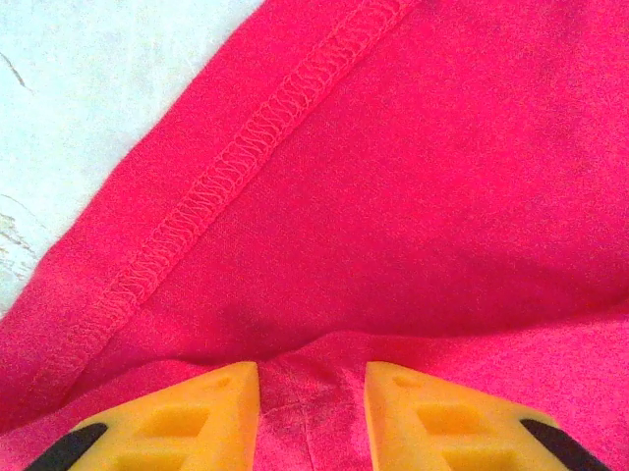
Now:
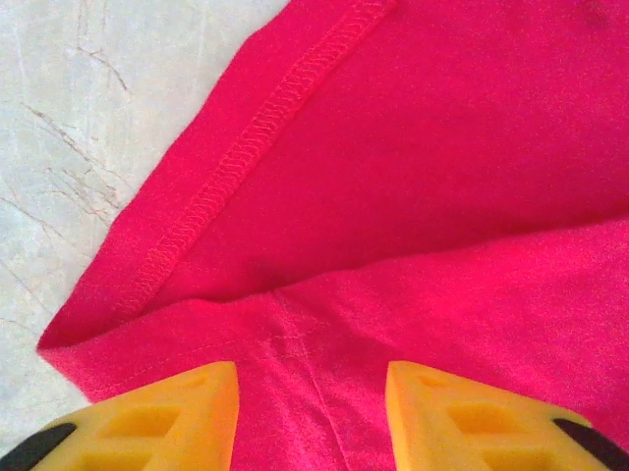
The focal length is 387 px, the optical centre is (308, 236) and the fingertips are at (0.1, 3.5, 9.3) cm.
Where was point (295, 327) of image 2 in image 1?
[297, 394]
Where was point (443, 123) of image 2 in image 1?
[468, 153]
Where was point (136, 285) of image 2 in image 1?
[75, 338]
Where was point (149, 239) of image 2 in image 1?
[94, 283]
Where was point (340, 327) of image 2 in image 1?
[348, 393]
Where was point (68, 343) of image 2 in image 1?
out of view
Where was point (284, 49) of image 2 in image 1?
[279, 47]
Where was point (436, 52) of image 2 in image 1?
[471, 62]
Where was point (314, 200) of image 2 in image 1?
[311, 241]
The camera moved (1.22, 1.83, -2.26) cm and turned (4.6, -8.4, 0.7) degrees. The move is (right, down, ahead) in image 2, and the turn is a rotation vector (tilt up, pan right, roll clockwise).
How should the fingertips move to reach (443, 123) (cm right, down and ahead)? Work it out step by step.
Match in image 1: (468, 153)
Lens distortion: small
Corrected for the turn = (468, 153) rotated by (-4.6, 8.4, -0.7) degrees = (535, 178)
Parallax in x = 535 - 443 = 92 px
Pixels from centre = 535 - 308 = 227 px
Depth = (focal length × move right - pixels from centre × move ahead) / parallax = (387 × 1.22 - 227 × (-2.26)) / 92 = (472.14 - (-513.02)) / 92 = 985.16 / 92 = 10.7 cm
Right of the camera = (x - centre x) × depth / focal length = (443 - 308) × 10.7 / 387 = 3.7 cm
Down from the camera = (y - centre y) × depth / focal length = (123 - 236) × 10.7 / 387 = -3.1 cm
From the fingertips = (right, down, depth) - fingertips = (3.7, -3.1, 10.7) - (0.1, 3.5, 9.3) = (3.6, -6.6, 1.4) cm
Would closing now pinch that exact spot? no
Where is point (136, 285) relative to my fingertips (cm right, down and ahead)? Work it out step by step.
Match in image 1: (75, 338)
Lens distortion: small
Corrected for the turn = (75, 338) rotated by (-4.6, 8.4, -0.7) degrees = (143, 366)
Parallax in y = 366 - 285 = 81 px
Pixels from centre = 366 - 236 = 130 px
Depth = (focal length × move down - pixels from centre × move ahead) / parallax = (387 × 1.83 - 130 × (-2.26)) / 81 = (708.21 - (-293.8)) / 81 = 1002.01 / 81 = 12.4 cm
Right of the camera = (x - centre x) × depth / focal length = (136 - 308) × 12.4 / 387 = -5.5 cm
Down from the camera = (y - centre y) × depth / focal length = (285 - 236) × 12.4 / 387 = 1.6 cm
From the fingertips = (right, down, depth) - fingertips = (-5.5, 1.6, 12.4) - (0.1, 3.5, 9.3) = (-5.6, -1.9, 3.1) cm
Would closing now pinch that exact spot? no
